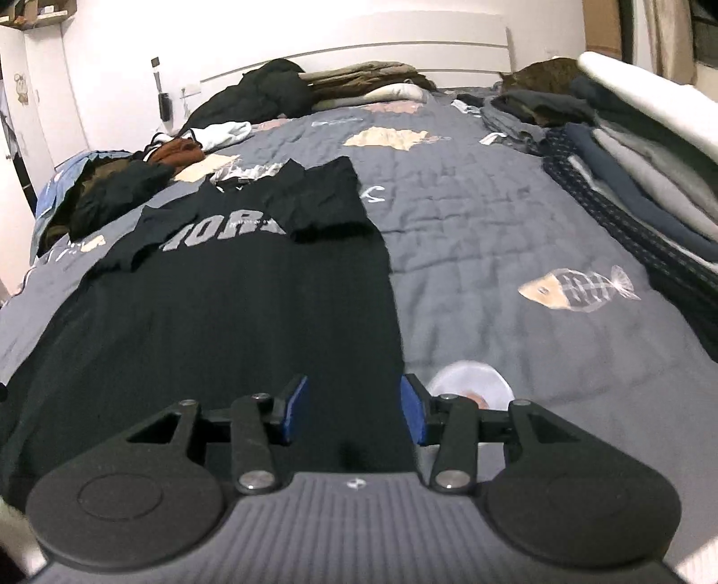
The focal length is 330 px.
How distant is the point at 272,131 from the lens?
1.04 m

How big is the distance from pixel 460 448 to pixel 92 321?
44.6 cm

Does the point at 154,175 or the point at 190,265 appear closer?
the point at 190,265

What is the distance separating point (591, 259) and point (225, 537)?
1.295 ft

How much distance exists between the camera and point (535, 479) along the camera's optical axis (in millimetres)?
50

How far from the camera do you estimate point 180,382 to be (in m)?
0.25

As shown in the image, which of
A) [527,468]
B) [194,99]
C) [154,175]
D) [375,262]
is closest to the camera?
[527,468]

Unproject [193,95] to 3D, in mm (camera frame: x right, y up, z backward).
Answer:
(-963, 1228, -1538)

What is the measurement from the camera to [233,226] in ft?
1.46

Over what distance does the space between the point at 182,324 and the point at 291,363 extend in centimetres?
13.3

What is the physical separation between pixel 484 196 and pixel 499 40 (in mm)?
1569

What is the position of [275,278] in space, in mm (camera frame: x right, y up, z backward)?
(-82, 24, -336)

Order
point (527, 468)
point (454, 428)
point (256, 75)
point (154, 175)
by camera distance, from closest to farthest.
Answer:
point (527, 468), point (454, 428), point (154, 175), point (256, 75)

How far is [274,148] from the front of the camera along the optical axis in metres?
0.84

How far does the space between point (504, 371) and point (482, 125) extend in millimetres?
868

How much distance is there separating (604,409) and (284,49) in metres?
1.91

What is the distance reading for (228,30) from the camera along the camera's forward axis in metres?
1.27

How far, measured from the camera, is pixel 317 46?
1.34m

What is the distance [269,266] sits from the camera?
0.35 m

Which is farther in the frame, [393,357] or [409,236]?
[409,236]

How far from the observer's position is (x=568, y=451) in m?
0.06

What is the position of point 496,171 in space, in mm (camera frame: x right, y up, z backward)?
(249, 228, -516)

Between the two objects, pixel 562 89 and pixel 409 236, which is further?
pixel 562 89
